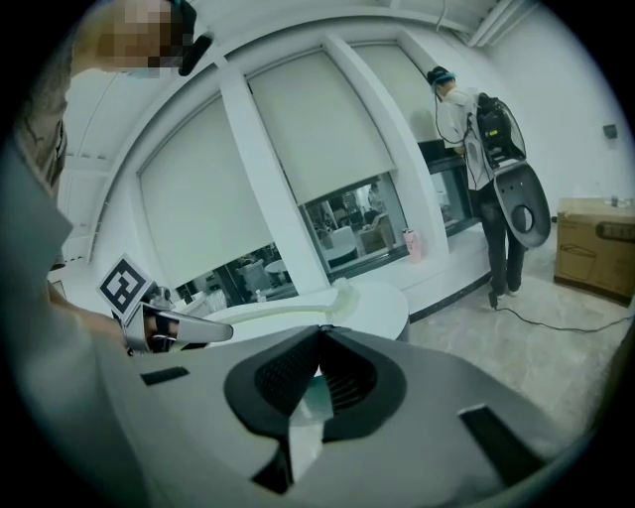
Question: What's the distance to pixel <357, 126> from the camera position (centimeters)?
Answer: 89.8 centimeters

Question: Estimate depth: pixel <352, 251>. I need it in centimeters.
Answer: 133.1 centimeters

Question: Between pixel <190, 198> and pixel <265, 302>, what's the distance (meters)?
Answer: 1.150 meters

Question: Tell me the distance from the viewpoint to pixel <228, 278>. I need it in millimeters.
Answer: 1379 millimeters

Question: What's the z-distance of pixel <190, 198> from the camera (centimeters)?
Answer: 106.6 centimeters

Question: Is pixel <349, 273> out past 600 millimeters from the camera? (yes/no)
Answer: yes

